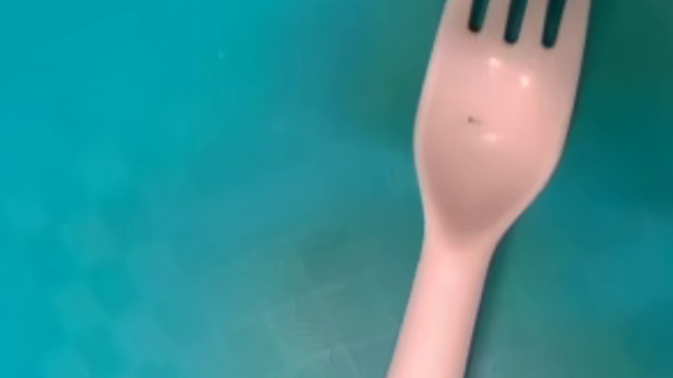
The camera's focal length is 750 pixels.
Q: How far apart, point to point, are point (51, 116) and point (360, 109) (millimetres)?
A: The distance is about 71 millimetres.
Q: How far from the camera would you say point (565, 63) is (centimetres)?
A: 12.3 centimetres, roughly.
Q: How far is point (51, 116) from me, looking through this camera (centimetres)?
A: The depth is 16.5 centimetres.
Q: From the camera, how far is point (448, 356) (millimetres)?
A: 139 millimetres, roughly.
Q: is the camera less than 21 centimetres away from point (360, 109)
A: yes
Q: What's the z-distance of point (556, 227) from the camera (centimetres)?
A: The camera is 13.6 centimetres from point (556, 227).
